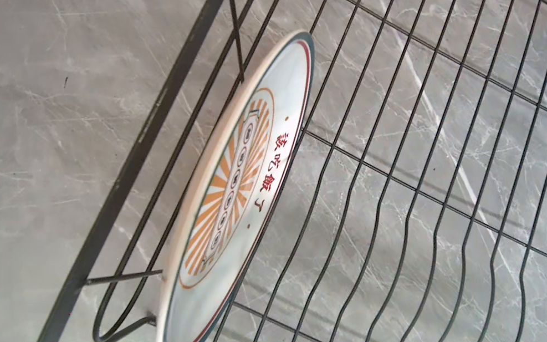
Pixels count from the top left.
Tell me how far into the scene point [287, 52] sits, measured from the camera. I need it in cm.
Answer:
It's about 18.6 centimetres away.
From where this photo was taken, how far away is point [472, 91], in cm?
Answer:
I'd say 33.8 centimetres.
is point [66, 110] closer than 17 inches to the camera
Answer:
yep
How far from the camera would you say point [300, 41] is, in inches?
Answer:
7.5 inches, roughly.
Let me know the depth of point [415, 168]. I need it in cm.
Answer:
32.0 centimetres from the camera.
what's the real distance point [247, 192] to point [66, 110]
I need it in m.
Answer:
approx 0.162 metres
